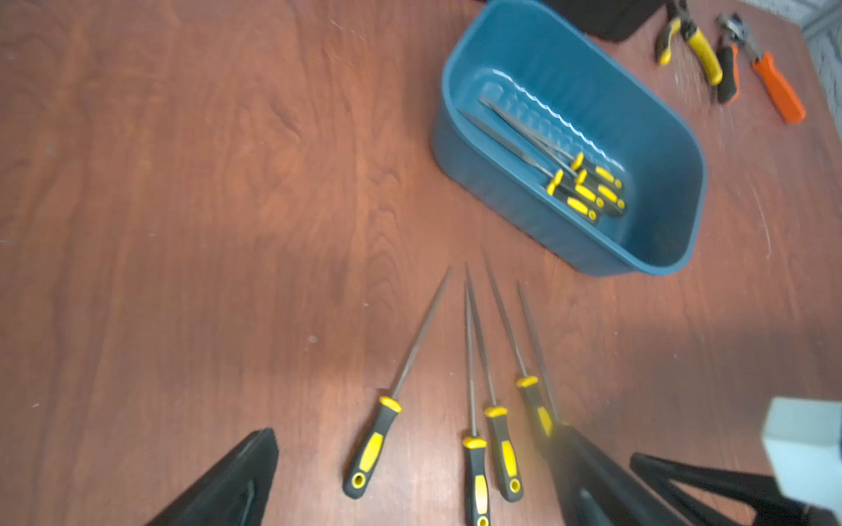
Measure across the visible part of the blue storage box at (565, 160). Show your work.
Real size ~ 17.1 cm
Edge pixels: (516, 225), (631, 75)
Size in pixels = sqrt((631 - 516)**2 + (225 - 75)**2) = 189 px
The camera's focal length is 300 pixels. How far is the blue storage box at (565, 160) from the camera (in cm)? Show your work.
Distance from the camera = focal length * real size / size in pixels = 300 * 17.1 / 189 = 27.1 cm
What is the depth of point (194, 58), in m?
0.238
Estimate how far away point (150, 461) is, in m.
0.180
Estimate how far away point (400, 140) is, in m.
0.270
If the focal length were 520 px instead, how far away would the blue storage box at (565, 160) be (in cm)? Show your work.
Distance from the camera = focal length * real size / size in pixels = 520 * 17.1 / 189 = 47.0 cm
